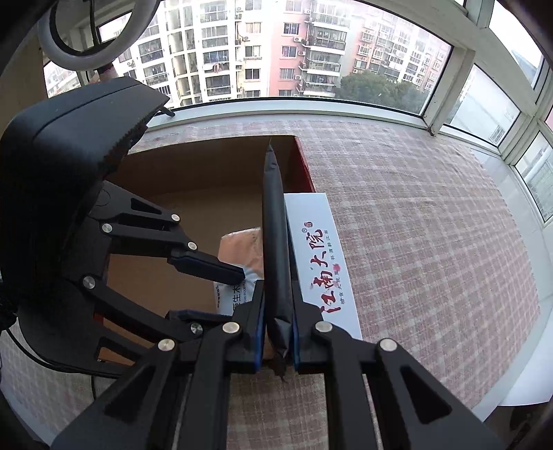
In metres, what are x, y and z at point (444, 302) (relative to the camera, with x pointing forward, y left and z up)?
(0.240, -0.261, -0.112)

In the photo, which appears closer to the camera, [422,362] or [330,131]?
[422,362]

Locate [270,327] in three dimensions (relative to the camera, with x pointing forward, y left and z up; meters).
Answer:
(0.083, 0.003, -0.041)

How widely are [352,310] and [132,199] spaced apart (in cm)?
16.7

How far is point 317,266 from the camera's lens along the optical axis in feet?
0.444

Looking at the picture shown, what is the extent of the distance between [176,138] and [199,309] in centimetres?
34.1

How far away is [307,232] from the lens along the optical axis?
0.148 metres

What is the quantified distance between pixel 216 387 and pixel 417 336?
287mm

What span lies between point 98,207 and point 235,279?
113mm

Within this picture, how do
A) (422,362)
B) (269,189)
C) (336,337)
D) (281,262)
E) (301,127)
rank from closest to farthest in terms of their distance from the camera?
(336,337), (281,262), (269,189), (422,362), (301,127)

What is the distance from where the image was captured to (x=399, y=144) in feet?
1.368

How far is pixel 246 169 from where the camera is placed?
291 mm

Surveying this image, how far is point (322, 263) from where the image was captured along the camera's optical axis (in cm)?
13.6

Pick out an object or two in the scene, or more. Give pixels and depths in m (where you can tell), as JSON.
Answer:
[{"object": "peach tissue pack", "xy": [242, 249], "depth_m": 0.175}, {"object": "window sill", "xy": [311, 114]}, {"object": "open cardboard box", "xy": [194, 173], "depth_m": 0.278}, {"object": "checked cloth", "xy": [432, 242], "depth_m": 0.291}, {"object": "flat black pouch", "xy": [275, 235], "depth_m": 0.101}]

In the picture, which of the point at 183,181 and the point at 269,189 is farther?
the point at 183,181

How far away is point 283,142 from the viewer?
0.260 meters

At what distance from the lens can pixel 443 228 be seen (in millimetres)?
308

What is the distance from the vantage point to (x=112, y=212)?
104mm
